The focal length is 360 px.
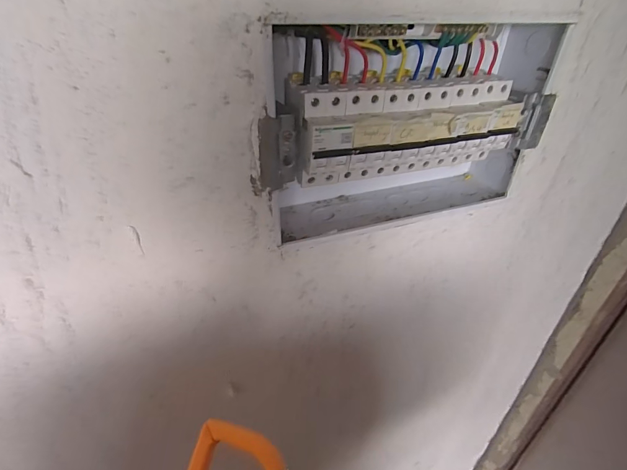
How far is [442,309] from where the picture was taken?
0.507 meters

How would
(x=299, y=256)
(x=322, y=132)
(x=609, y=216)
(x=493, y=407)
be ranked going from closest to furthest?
(x=322, y=132) → (x=299, y=256) → (x=609, y=216) → (x=493, y=407)

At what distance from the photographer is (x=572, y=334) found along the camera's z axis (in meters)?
0.661

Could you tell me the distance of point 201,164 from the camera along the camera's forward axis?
266mm

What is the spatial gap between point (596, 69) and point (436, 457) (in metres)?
0.854

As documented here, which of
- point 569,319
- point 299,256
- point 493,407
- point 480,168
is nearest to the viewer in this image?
point 299,256

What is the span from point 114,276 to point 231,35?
0.198m

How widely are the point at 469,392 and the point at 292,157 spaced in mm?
652

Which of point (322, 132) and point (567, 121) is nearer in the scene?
point (322, 132)

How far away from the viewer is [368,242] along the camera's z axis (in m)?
0.374

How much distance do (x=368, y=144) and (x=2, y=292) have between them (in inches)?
11.47

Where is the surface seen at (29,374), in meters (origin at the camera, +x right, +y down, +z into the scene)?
(-0.233, 0.114, 0.310)

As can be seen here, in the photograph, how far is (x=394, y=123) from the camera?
0.300 m

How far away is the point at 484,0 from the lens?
0.889 feet

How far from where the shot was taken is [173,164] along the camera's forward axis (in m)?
0.258

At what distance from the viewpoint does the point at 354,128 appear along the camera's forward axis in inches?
11.39

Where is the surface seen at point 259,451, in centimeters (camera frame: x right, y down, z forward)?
(-4.2, 17.1, 29.7)

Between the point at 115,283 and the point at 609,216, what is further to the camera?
the point at 609,216

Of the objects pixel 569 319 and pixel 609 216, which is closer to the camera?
pixel 609 216

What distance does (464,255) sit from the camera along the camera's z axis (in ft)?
1.481

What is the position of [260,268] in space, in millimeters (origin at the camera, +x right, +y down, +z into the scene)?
(-49, 30, 340)

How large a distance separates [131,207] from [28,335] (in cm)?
13.2

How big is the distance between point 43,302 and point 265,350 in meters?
0.214
